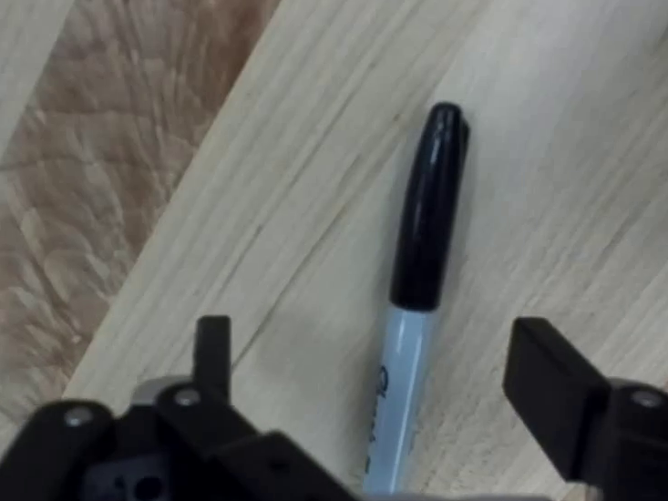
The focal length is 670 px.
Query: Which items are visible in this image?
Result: A marker, a wooden surface and gripper fingers.
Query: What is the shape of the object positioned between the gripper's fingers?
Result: It is long, slender and roughly cylindrical.
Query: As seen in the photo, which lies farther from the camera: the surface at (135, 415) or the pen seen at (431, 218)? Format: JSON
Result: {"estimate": "pen seen at (431, 218)"}
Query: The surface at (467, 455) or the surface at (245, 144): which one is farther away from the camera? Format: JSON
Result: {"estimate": "surface at (467, 455)"}
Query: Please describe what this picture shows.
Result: A marker with a black cap and a light grey barrel lies on a pale wooden surface between the dark fingers of a gripper, with a brownish, wrinkled-looking area at the upper left.
